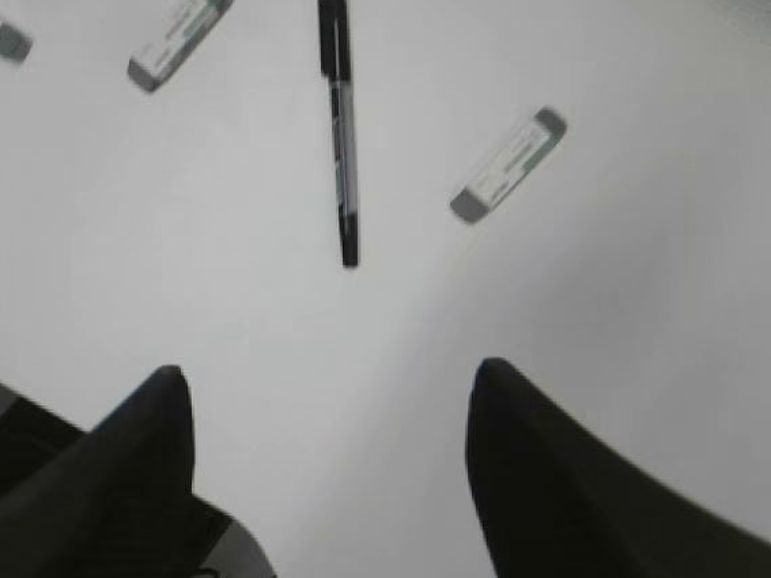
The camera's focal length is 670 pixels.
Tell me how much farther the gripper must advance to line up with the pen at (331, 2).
Around 23.4 cm to go.

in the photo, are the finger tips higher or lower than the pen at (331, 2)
In the photo, the finger tips appear lower than the pen at (331, 2).

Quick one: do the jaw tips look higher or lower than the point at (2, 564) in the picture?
The jaw tips are higher in the picture.

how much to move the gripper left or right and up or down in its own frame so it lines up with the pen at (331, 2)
Move the gripper 0.4 cm right and 6.0 cm up.

